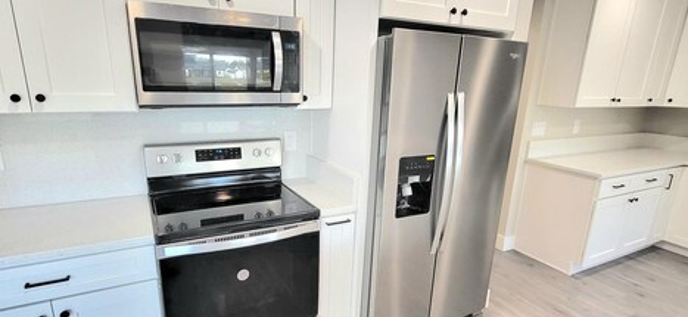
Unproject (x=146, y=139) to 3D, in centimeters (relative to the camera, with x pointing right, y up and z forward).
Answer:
(-101, 9, 189)

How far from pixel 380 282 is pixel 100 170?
151 cm

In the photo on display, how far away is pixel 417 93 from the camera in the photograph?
5.59 feet

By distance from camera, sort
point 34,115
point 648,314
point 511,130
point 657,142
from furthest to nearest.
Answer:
point 657,142
point 648,314
point 511,130
point 34,115

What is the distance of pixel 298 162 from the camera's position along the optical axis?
2311mm

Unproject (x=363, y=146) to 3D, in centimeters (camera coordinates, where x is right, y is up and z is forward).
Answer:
(9, 5, 181)

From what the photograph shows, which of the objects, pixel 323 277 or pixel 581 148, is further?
pixel 581 148

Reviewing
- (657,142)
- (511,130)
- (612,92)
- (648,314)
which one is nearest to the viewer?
(511,130)

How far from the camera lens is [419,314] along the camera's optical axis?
6.80 feet

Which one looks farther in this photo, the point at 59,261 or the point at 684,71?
the point at 684,71

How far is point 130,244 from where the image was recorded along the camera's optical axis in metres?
1.39

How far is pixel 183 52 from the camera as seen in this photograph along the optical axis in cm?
156

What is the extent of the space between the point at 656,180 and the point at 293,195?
10.1 ft

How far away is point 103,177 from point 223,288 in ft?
2.83

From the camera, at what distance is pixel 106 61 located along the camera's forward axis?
1.48m

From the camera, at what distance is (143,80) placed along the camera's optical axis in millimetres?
1505

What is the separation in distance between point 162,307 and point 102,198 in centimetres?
71

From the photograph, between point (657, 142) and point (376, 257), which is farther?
point (657, 142)

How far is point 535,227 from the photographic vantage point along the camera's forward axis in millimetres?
3211

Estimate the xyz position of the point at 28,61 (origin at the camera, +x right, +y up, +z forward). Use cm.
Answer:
(-116, 35, 136)

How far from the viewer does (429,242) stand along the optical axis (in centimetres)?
196

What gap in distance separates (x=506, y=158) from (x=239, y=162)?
146cm

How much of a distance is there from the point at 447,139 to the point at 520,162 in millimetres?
1717
